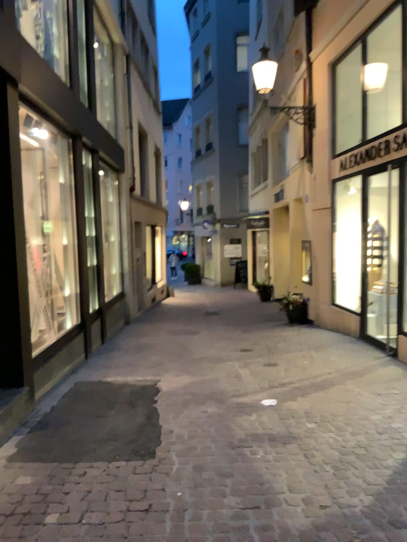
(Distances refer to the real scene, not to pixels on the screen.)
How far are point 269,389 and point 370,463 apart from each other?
169 centimetres

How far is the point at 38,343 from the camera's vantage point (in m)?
4.48

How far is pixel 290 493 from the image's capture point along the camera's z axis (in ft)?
8.63

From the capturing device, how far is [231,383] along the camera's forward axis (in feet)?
15.8

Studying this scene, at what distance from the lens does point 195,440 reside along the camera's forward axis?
3369mm

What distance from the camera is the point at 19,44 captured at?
12.0ft

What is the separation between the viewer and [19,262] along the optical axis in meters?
3.87

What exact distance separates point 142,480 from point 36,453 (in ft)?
2.94

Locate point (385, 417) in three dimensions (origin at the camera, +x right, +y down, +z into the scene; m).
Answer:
(1.53, 1.27, 3.81)

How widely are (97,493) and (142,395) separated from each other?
5.88ft

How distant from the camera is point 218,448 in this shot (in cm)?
322

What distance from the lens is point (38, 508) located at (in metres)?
2.47

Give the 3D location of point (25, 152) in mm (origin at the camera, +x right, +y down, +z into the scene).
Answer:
(-1577, -1004, 4062)

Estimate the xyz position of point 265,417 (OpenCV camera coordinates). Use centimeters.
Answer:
(53, 128, 385)

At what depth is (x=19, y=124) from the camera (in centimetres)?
385

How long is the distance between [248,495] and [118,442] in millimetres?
1171
